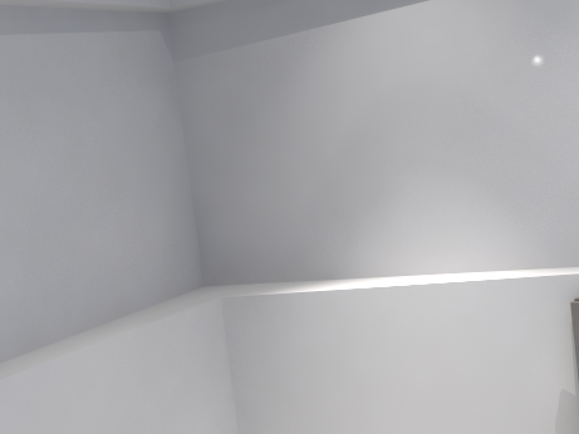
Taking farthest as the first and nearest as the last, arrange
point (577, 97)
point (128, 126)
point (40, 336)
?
point (128, 126)
point (577, 97)
point (40, 336)

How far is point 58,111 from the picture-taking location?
3.67m

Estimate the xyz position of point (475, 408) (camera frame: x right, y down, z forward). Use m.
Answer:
(0.62, 0.65, 3.87)

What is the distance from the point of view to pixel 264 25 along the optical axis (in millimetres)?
4203

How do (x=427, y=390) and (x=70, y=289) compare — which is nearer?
(x=70, y=289)

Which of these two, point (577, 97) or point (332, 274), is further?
point (332, 274)

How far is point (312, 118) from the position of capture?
4174 millimetres

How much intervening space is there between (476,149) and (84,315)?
1460 millimetres

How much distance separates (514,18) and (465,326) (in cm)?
105

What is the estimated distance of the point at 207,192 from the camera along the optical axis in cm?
440

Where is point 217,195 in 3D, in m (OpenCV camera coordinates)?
(-0.28, -0.09, 4.38)

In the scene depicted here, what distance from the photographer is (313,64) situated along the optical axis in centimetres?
414

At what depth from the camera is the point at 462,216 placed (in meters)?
3.99

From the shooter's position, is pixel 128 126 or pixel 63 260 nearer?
pixel 63 260

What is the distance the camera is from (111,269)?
388cm

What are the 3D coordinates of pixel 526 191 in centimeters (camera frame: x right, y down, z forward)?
(79, -9, 388)

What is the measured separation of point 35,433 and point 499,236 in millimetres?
1731

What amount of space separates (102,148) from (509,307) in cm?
149

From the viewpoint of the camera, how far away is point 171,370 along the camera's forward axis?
12.5 feet

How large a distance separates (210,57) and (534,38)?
122 cm

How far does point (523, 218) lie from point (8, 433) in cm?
188

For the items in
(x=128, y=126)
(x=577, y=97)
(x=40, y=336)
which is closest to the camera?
(x=40, y=336)

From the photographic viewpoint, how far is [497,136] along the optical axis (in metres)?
3.90
